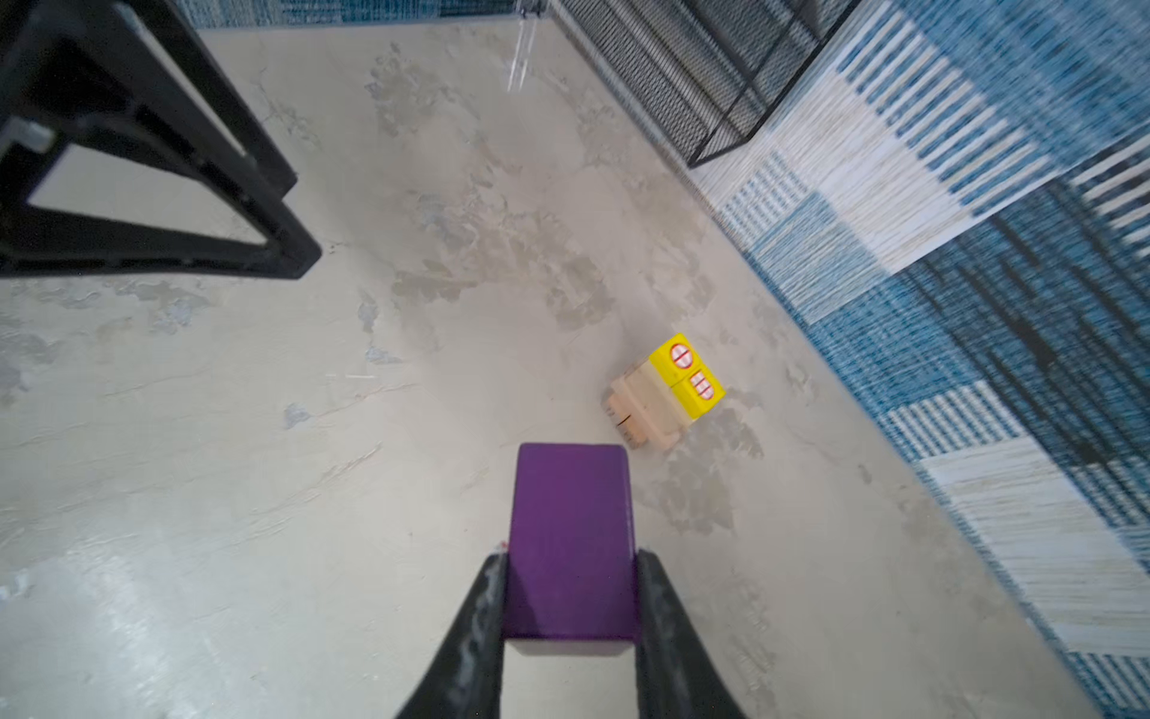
In a top-to-bottom list of what's in the photo, would the purple block at (572,595) be placed after the yellow cube at (701,390)?
Yes.
If the camera's view of one object were obstructed by the other after lining them up, which would be getting obstructed, the yellow cube at (701,390) or the purple block at (572,595)?
The yellow cube.
